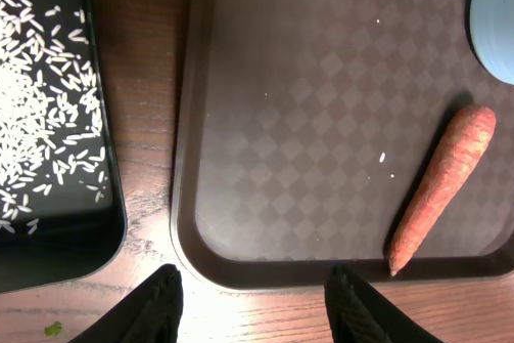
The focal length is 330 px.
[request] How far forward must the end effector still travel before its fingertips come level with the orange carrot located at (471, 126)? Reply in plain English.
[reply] Counting only the direction the gripper points, the orange carrot located at (471, 126) is ahead of the jaw tips by 0.130 meters.
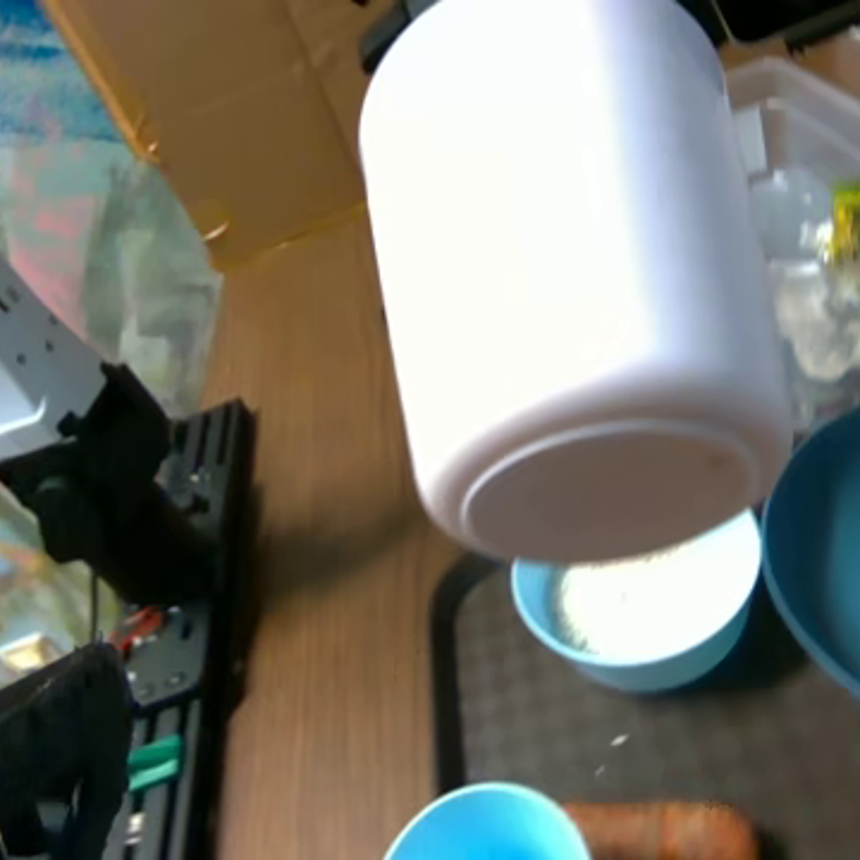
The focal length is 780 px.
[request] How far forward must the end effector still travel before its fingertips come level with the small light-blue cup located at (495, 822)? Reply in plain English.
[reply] Counting only the direction the gripper points, the small light-blue cup located at (495, 822) is ahead of the jaw tips by 0.122 meters.
